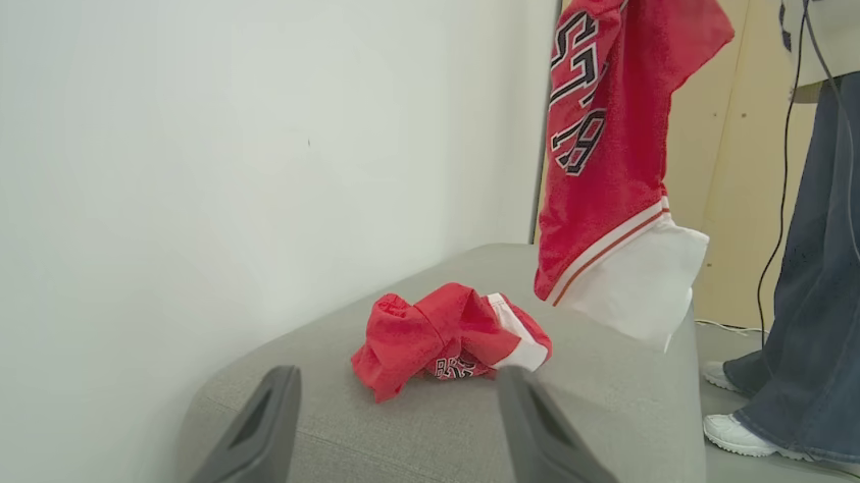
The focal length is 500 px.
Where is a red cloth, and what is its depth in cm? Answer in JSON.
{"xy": [451, 337], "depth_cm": 47.1}
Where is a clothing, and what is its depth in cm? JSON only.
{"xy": [837, 340], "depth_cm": 86.2}
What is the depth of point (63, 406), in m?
0.497
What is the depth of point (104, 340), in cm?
52.0
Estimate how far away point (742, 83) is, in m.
1.564
